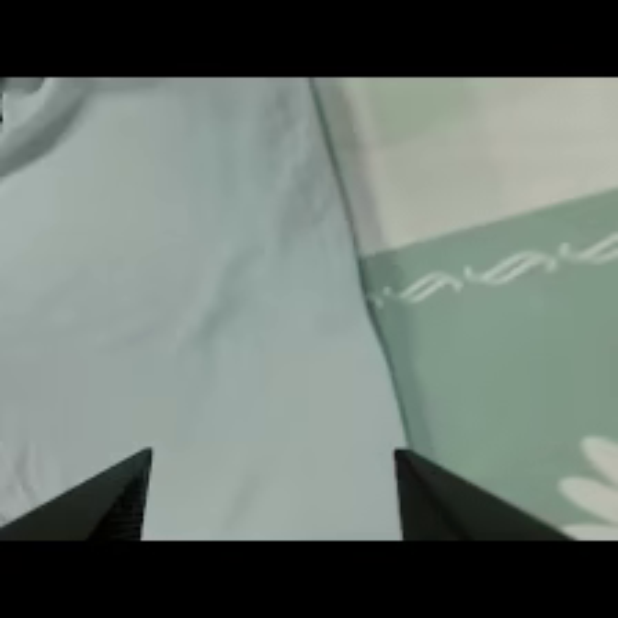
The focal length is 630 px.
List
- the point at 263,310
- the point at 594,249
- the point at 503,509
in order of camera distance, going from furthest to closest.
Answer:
the point at 263,310 > the point at 594,249 > the point at 503,509

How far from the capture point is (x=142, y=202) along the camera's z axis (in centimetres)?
33.4

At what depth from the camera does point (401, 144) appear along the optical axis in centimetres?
24.6

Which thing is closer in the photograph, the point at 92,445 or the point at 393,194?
the point at 393,194

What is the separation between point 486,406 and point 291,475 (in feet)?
0.366

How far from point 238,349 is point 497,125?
15.9 centimetres

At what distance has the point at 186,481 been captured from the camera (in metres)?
0.357

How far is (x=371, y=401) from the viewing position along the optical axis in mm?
287

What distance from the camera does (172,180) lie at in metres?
0.319

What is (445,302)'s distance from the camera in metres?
0.254

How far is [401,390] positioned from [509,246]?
77 millimetres

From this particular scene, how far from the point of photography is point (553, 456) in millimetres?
247

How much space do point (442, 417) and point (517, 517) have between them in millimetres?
128

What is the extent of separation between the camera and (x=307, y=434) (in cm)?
31.3

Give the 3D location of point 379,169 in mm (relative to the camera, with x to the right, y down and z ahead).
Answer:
(45, -70, 255)

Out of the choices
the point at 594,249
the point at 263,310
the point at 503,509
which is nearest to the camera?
the point at 503,509

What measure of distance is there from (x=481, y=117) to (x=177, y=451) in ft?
0.757

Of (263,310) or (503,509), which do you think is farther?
(263,310)

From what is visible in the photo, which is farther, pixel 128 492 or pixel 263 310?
pixel 263 310

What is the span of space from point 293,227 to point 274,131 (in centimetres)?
4.3

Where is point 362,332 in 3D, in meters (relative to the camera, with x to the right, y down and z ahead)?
(0.042, -0.005, 0.280)

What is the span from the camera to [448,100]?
23.2cm

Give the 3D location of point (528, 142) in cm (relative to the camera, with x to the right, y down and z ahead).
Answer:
(9.0, -7.0, 22.0)
